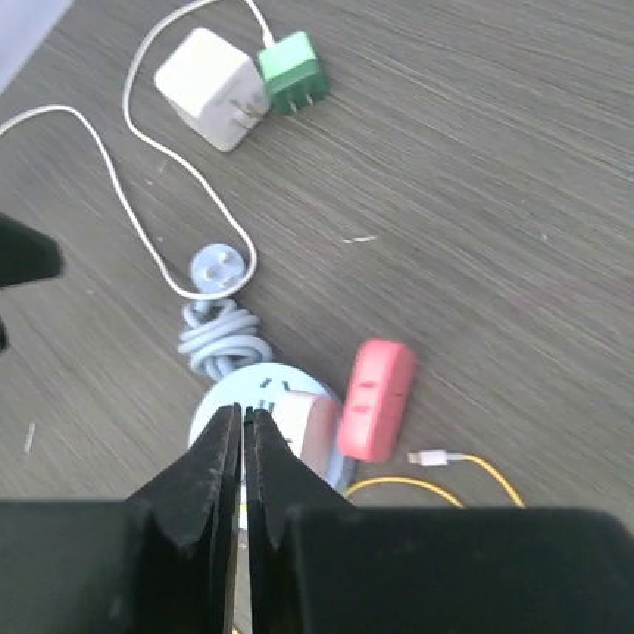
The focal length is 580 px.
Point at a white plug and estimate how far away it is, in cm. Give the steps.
Pixel: (211, 81)
Edges: (175, 52), (255, 124)
Span in the image = sqrt((255 - 175)**2 + (124 - 52)**2) = 108 px
Actual span ~ 7.7 cm
Depth = focal length * actual span / span in the image = 580 * 7.7 / 108 = 41.4 cm
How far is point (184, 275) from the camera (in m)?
0.43
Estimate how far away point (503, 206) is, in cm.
35.4
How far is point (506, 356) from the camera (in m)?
0.33
